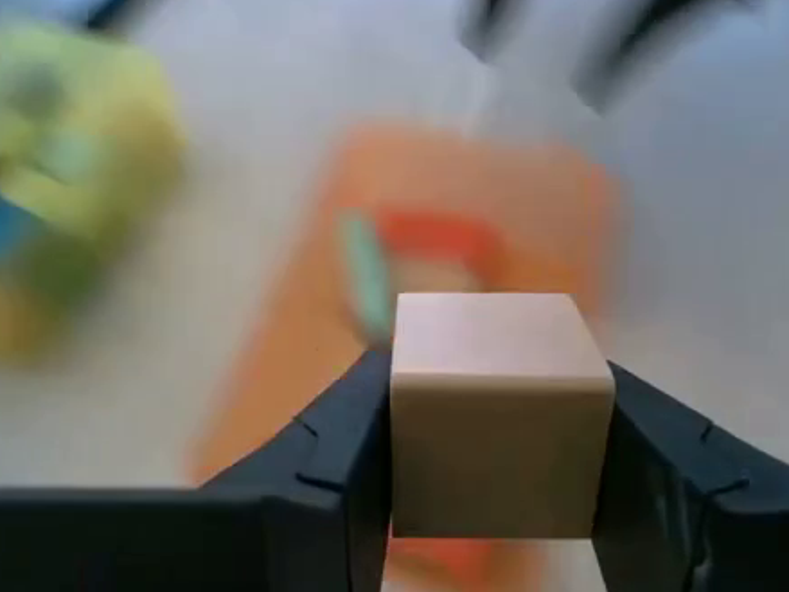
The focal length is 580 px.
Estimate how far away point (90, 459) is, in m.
0.278
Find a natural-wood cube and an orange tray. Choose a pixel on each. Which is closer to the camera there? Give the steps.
Natural-wood cube: pixel (502, 412), depth ≈ 7.9 cm
Orange tray: pixel (552, 218), depth ≈ 28.8 cm
Comparison: 7.9 < 28.8
Answer: natural-wood cube
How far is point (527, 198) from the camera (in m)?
0.284
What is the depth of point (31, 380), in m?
0.302
